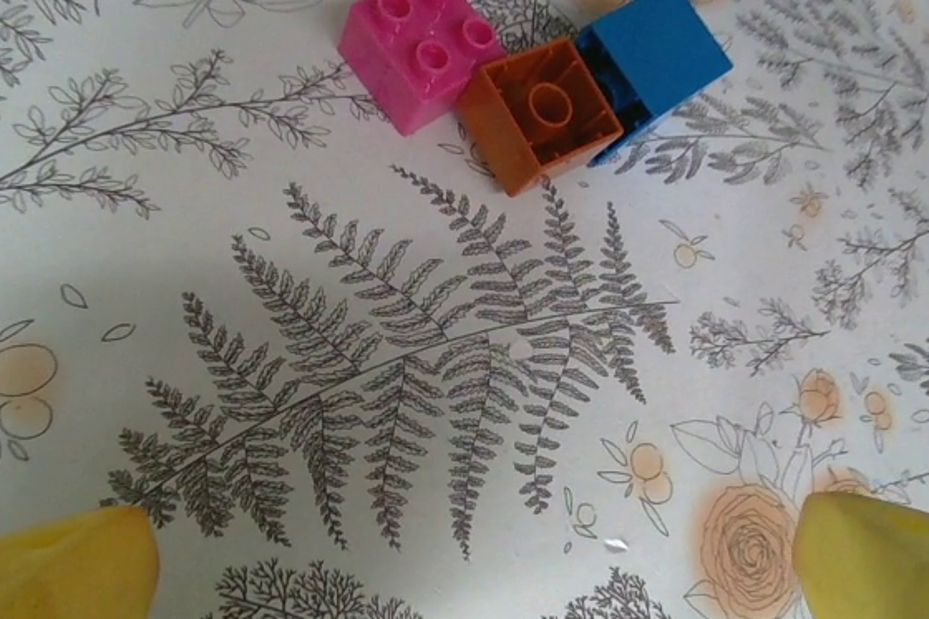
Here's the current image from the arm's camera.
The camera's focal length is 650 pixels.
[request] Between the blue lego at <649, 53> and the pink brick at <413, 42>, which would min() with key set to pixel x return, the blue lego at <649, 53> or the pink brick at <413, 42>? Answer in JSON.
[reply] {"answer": "the pink brick"}
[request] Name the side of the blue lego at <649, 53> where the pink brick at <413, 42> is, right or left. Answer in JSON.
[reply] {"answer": "left"}
